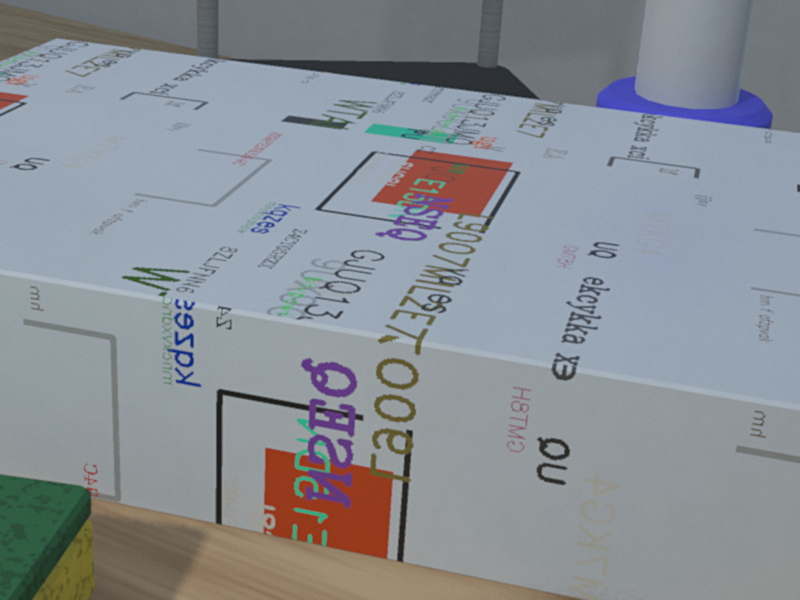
The depth at pixel (525,396) is 25.5 cm.
From where the picture was taken, pixel (456,82) is about 170.4 cm away.
Of pixel (65,525) and pixel (724,35), the camera is farther from pixel (724,35).
Pixel (266,403) lies at roughly 27.1 cm from the camera.
The depth of pixel (634,475) is 25.6 cm.
In the real scene, pixel (266,403) and pixel (634,475) are separated by 7.6 cm, point to point.
